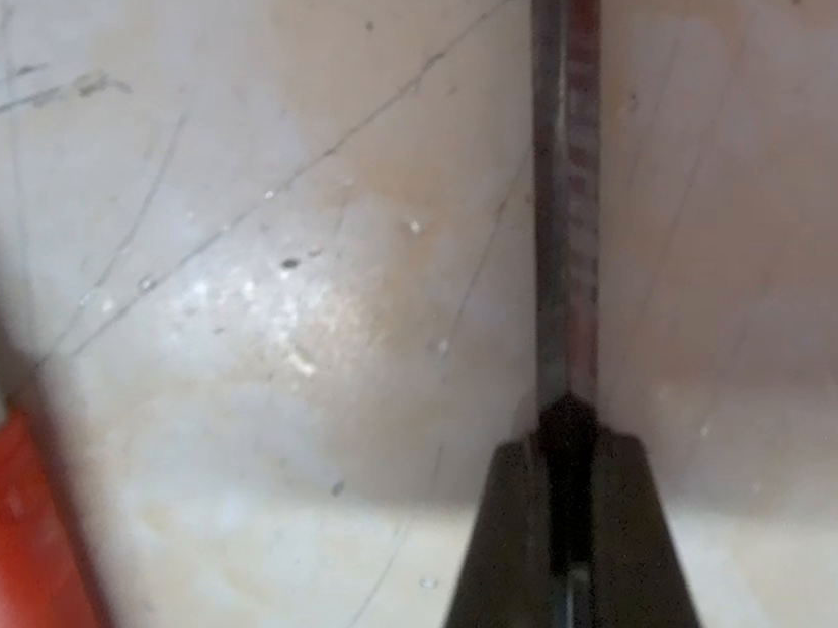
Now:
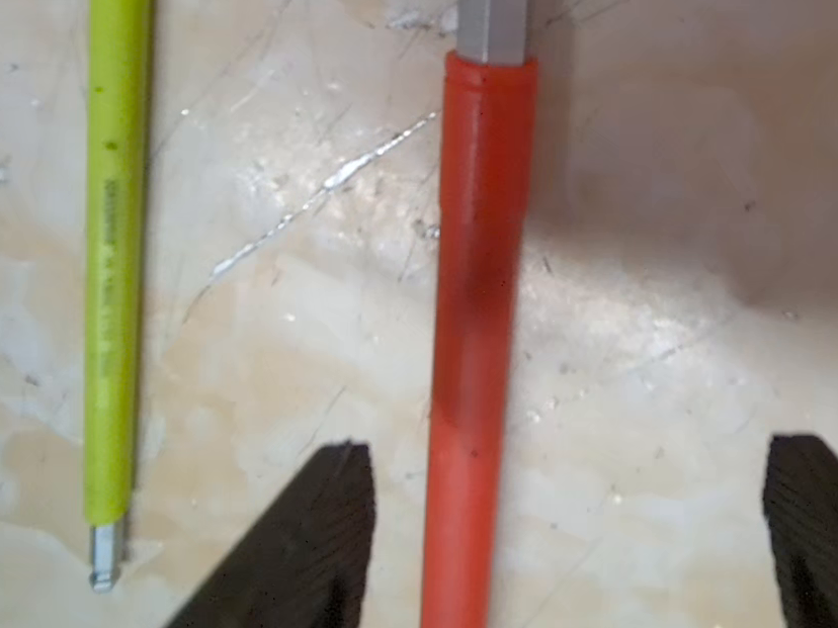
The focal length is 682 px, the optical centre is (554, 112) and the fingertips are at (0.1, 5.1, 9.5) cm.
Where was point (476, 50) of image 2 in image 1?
out of view
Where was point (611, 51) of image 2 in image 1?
[118, 375]
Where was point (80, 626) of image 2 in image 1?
out of view
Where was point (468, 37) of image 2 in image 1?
out of view
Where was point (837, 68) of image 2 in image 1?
[369, 328]
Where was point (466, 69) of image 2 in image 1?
out of view
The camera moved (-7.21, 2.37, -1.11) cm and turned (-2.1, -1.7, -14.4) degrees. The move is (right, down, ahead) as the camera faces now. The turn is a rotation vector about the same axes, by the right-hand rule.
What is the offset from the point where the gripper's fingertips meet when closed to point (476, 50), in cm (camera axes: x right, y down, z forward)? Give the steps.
In image 1: out of view, so can't triangulate
Estimated depth ≈ 10.1 cm
Right of the camera = (x - centre x) * depth / focal length = (476 - 554) * 10.1 / 682 = -1.2 cm
Down from the camera = (y - centre y) * depth / focal length = (50 - 112) * 10.1 / 682 = -0.9 cm
From the fingertips = (right, down, depth) - fingertips = (-1.2, -0.9, 10.1) - (0.1, 5.1, 9.5) = (-1.3, -6.0, 0.6) cm
Between the fingers? no
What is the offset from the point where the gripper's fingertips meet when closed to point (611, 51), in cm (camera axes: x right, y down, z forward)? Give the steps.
In image 1: (118, 375)
Lens distortion: small
With the camera's turn undone = (118, 375) rotated by (2.1, 1.7, 14.4) degrees = (103, 232)
Disparity in x = 103 - 611 = -508 px
Pixels from centre = 103 - 554 = -451 px
Depth = (focal length * move right - pixels from centre * move ahead) / disparity = (682 * (-7.21) - (-451) * (-1.11)) / (-508) = (-4917.22 - 500.61) / (-508) = -5417.83 / (-508) = 10.7 cm
Right of the camera = (x - centre x) * depth / focal length = (611 - 554) * 10.7 / 682 = 0.9 cm
Down from the camera = (y - centre y) * depth / focal length = (51 - 112) * 10.7 / 682 = -1.0 cm
From the fingertips = (right, down, depth) - fingertips = (0.9, -1.0, 10.7) - (0.1, 5.1, 9.5) = (0.8, -6.1, 1.2) cm
Between the fingers? no
